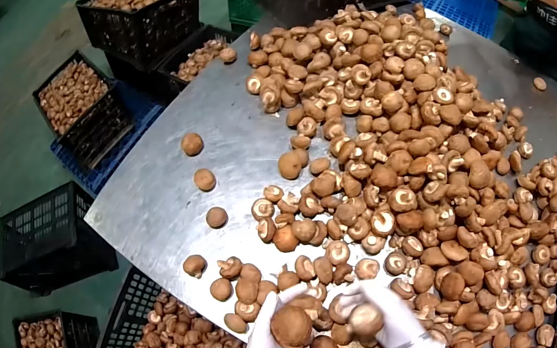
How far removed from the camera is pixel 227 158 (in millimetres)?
715

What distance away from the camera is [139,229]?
0.644 metres

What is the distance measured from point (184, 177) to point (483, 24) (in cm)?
264.3

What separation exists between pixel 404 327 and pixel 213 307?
33.5 cm

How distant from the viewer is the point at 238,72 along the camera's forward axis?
80.8 centimetres

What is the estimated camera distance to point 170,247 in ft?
2.051

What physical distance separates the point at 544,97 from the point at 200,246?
42.63 inches

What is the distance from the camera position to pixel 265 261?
0.600 meters

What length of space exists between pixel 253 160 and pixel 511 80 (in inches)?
32.12

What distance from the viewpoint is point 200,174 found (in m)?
0.659

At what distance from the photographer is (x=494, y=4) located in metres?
2.337

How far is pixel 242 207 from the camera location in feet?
2.133

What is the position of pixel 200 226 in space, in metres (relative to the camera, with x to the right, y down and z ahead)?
(-0.158, 0.101, 0.642)

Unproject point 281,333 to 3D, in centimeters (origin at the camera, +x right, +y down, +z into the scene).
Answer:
(-0.4, 20.0, 38.7)

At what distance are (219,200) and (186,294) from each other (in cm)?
19.7

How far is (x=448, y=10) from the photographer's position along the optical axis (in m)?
2.130

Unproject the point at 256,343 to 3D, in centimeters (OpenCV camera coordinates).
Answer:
(-3.9, 21.3, 38.5)
